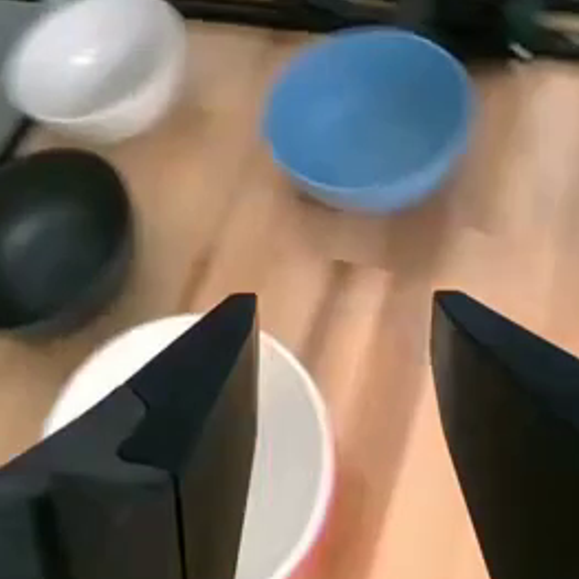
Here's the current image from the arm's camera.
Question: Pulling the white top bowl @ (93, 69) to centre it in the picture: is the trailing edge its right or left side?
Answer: left

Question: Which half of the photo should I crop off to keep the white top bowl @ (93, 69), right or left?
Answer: right

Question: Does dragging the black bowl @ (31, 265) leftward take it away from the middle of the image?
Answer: yes

